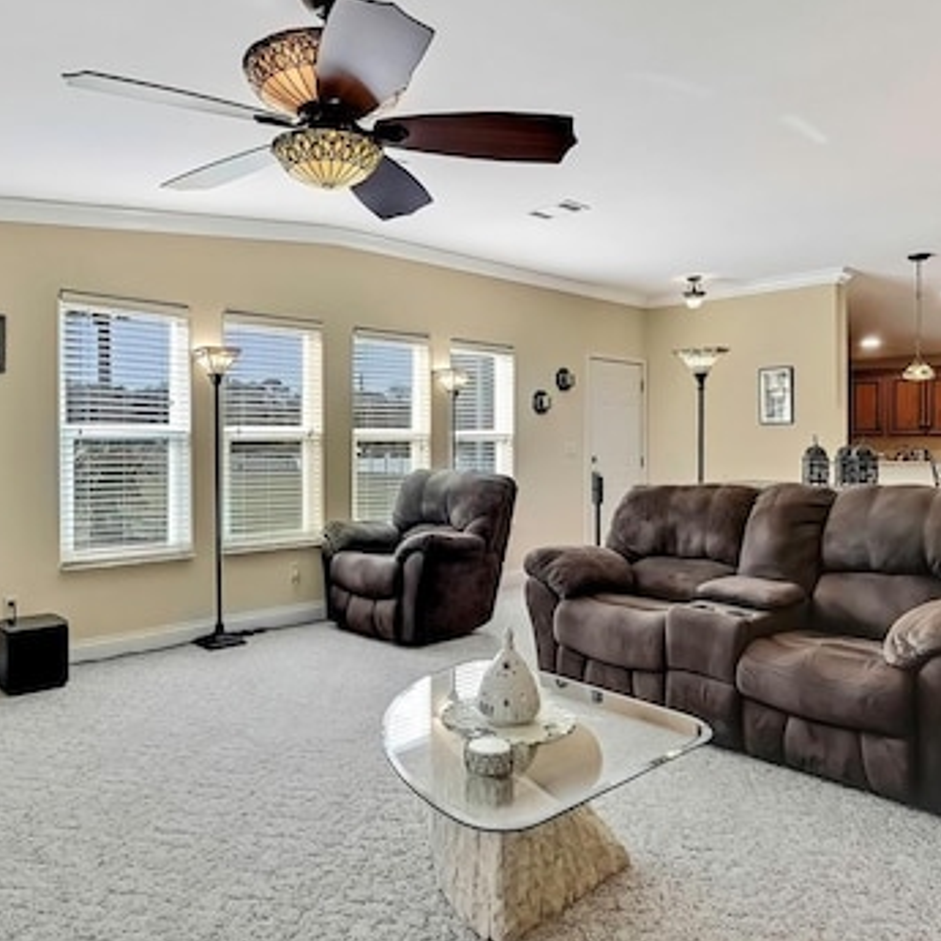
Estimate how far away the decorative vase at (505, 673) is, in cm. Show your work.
Endpoints: (508, 629), (508, 727)
True size ≈ 30.1 cm
Size in the image = 727 − 629 = 98 px
Focal length ≈ 830 px
Distance = focal length × true size ÷ size in the image = 830 × 30.1 ÷ 98 = 254.9 cm
